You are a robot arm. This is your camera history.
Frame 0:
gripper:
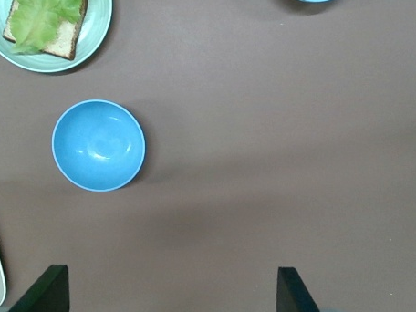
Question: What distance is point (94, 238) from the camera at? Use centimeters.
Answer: 58.6 centimetres

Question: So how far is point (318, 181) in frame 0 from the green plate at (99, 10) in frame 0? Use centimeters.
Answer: 43.3 centimetres

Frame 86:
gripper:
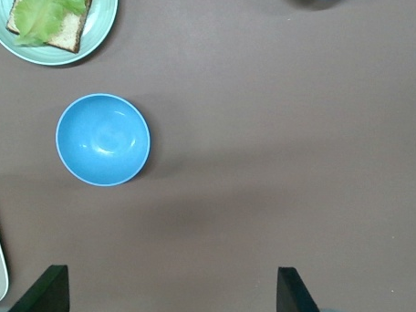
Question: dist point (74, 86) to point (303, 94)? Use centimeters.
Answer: 35.7 centimetres

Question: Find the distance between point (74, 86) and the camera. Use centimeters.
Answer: 53.6 centimetres

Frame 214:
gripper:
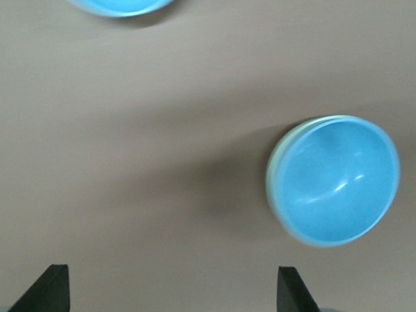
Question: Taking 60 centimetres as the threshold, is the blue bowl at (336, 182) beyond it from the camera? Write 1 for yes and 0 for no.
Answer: 0

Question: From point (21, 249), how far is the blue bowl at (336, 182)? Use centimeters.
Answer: 38.0 centimetres

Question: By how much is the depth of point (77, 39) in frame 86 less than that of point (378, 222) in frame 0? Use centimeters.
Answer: 9.1 centimetres

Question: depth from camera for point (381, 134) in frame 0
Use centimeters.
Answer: 56.9 centimetres

